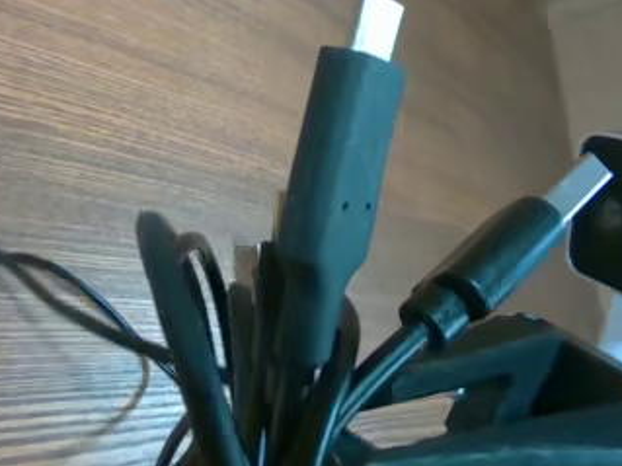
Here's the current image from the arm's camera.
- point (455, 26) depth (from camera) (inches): 27
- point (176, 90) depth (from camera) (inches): 14
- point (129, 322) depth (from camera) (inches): 12
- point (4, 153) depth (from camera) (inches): 11
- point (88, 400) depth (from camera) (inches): 11
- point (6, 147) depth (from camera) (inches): 11
